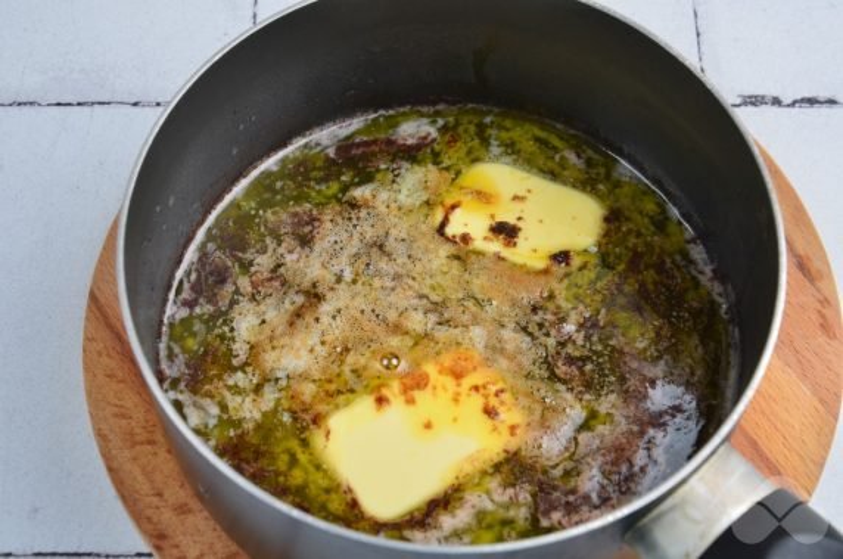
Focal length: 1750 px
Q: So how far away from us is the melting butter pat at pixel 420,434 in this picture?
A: Looks like 42.0 centimeters.
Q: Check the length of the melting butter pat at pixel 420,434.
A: 4.6 centimeters, roughly.
